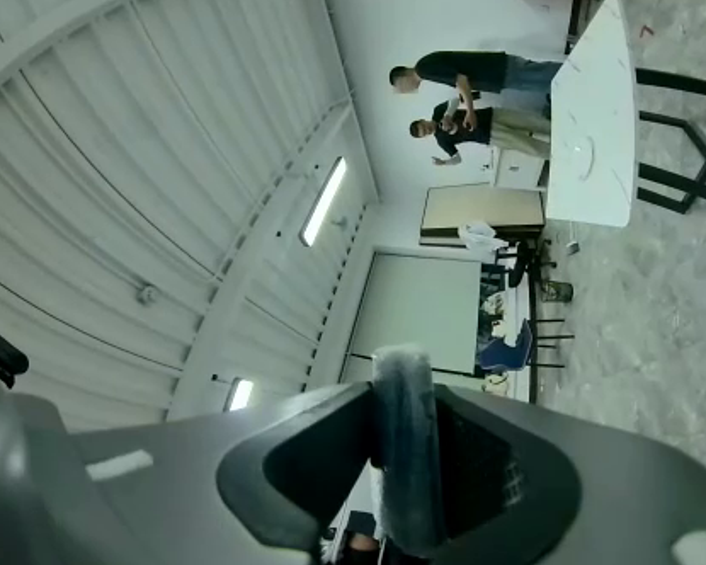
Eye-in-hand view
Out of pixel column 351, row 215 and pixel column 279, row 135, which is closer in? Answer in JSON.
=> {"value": "pixel column 279, row 135"}
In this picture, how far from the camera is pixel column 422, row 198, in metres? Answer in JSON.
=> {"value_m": 4.46}
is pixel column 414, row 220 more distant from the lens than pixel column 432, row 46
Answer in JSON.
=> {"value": true}
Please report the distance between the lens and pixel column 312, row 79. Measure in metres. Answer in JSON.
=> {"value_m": 2.57}
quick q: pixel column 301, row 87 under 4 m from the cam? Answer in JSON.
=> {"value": true}
